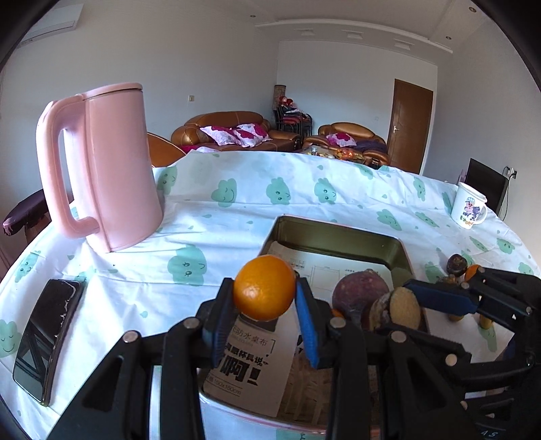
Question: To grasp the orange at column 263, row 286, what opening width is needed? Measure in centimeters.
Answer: The orange at column 263, row 286 measures 3.3 cm across.

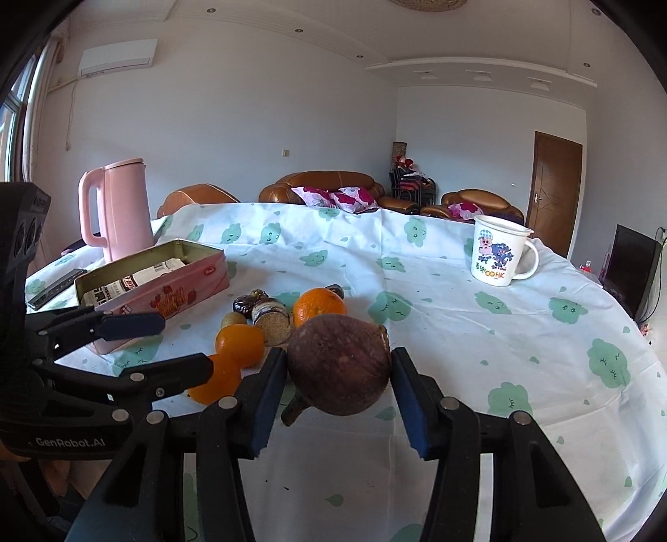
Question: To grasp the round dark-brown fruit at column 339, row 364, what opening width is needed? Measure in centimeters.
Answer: The round dark-brown fruit at column 339, row 364 measures 4.4 cm across.

